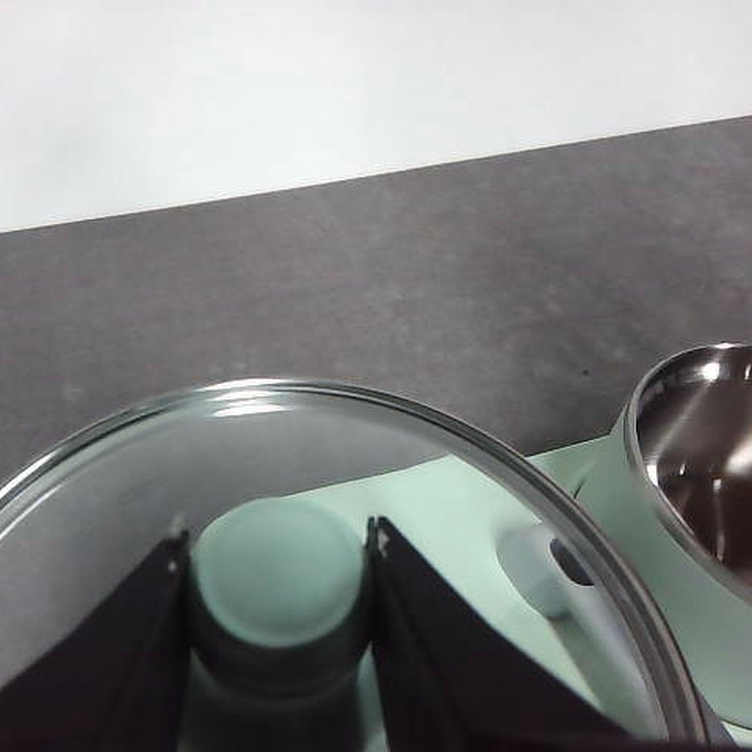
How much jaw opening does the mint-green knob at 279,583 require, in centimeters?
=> Roughly 2.6 centimeters.
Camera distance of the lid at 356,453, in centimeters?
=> That's 18.6 centimeters.
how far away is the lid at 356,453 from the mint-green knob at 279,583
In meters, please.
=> The distance is about 0.082 meters.
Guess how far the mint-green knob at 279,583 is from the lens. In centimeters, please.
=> The camera is 10.8 centimeters from the mint-green knob at 279,583.
